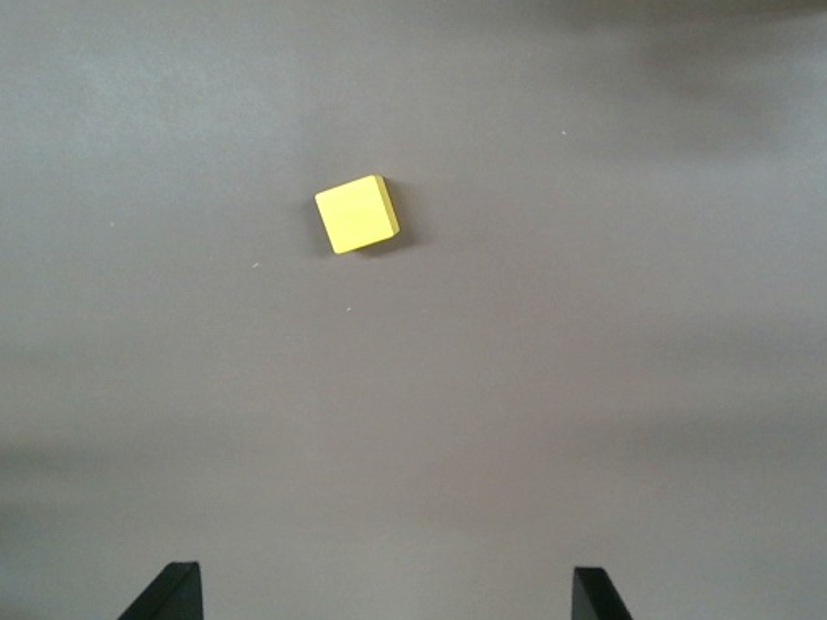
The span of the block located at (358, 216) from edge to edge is 5.8 cm.
